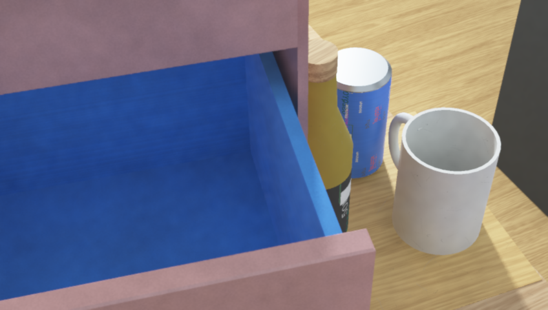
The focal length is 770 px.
Q: Tell me if the mug at (438, 195) is beyond 160 cm from the camera.
A: No
Q: What is the depth value of the can at (364, 105)?
A: About 71.4 cm
Q: How distant is the can at (364, 105) from the mug at (438, 195)?
A: About 11.2 cm
